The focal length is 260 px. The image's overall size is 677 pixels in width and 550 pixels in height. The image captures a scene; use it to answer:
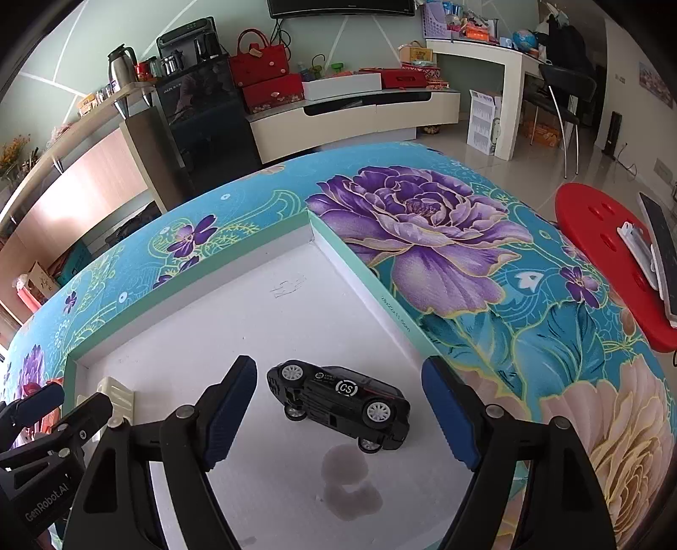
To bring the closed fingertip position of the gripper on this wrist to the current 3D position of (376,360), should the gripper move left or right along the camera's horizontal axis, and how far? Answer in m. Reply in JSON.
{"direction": "right", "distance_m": 0.022}

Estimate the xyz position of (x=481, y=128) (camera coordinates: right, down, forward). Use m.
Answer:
(0.866, -0.977, 1.159)

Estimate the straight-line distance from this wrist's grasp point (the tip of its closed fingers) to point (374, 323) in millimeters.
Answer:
45

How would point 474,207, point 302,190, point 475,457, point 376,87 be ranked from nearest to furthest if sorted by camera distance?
point 475,457
point 474,207
point 302,190
point 376,87

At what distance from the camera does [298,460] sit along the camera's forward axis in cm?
11.7

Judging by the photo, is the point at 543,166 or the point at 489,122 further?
the point at 543,166

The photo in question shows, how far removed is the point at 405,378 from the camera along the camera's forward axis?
0.458 ft

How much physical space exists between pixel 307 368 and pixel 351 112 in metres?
1.346

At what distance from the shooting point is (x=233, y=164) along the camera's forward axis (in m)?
1.027

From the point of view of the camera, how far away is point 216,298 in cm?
19.8

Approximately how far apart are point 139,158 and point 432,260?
0.945 m

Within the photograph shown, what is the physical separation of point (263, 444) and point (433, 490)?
3.77 inches

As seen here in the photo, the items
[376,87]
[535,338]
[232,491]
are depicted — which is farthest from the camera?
[376,87]

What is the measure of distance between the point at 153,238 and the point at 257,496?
31.1 centimetres

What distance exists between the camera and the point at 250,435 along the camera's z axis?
0.128 meters

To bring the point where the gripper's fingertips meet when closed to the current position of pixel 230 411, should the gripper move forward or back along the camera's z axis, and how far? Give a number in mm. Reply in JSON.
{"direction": "back", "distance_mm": 50}

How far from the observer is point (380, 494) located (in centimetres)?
10.1

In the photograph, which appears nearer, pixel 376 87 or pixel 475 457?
pixel 475 457

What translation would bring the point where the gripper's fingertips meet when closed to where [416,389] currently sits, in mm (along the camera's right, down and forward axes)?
(44, 19, 5)

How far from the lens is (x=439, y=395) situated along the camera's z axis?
3.55 inches

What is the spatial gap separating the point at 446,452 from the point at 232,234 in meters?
0.259

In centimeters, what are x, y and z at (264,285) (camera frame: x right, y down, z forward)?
(-5.7, -0.4, 19.8)

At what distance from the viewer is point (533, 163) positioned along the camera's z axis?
1195mm

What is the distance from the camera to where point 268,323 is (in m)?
0.177

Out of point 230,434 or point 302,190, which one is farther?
point 302,190

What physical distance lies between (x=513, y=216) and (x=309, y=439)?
0.854 feet

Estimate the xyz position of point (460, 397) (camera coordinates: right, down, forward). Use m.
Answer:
(0.043, 0.037, 0.078)
